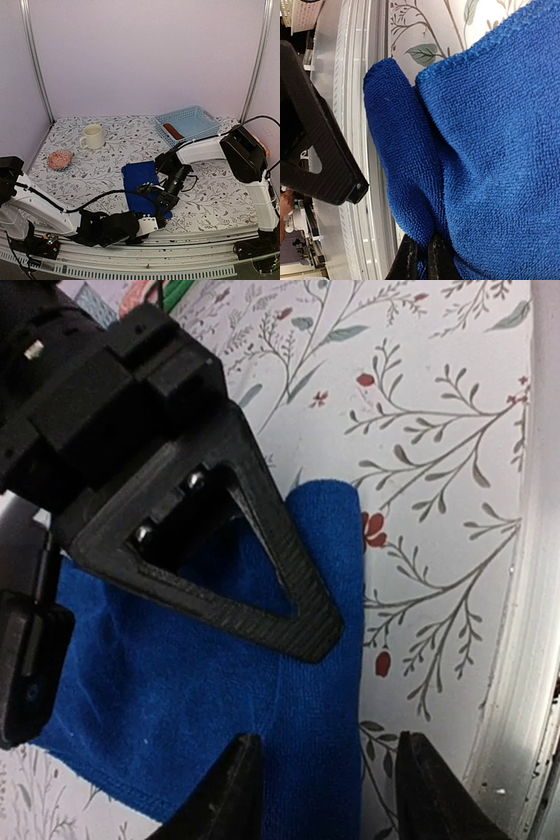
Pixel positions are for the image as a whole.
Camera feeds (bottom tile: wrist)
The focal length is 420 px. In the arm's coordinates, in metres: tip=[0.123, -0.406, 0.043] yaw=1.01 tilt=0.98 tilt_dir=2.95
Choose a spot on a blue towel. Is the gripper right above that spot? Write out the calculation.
Blue towel: pixel (186, 683)
Going straight down, the gripper lands at: (385, 743)
Gap right in the image ≈ -0.089 m
Gap up in the image ≈ 0.022 m
Image right, in the arm's axes = (cos(yaw), sin(yaw)) = (cos(1.01), sin(1.01)) = (0.532, 0.847)
Image up, in the arm's axes = (-sin(yaw), cos(yaw)) = (-0.847, 0.532)
Move = gap right * image right + gap up * image up = -0.089 * (0.532, 0.847) + 0.022 * (-0.847, 0.532) = (-0.066, -0.064) m
New position = tip + move = (0.123, -0.406) + (-0.066, -0.064) = (0.057, -0.470) m
Distance to move = sqrt((-0.066)^2 + (-0.064)^2) = 0.092 m
Lined up (within 0.02 m)? 0.092 >= 0.02, so no
